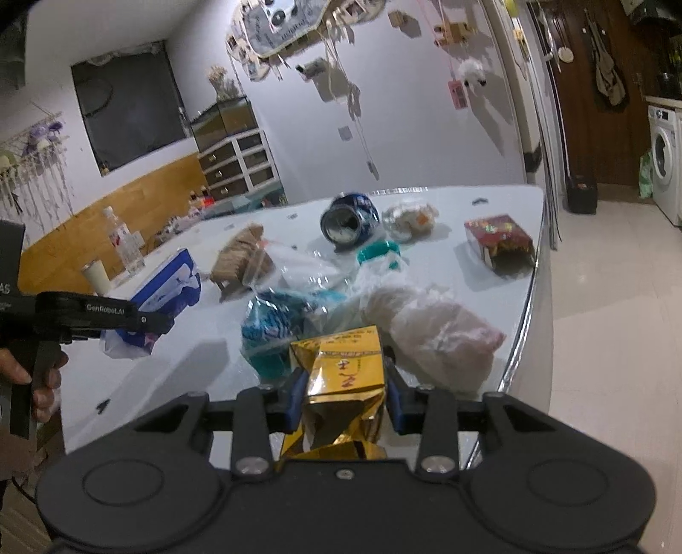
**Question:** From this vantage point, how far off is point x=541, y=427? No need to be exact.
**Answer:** About 0.07 m.

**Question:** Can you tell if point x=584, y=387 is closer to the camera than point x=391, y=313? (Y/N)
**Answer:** N.

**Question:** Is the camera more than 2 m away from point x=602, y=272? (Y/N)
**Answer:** N.

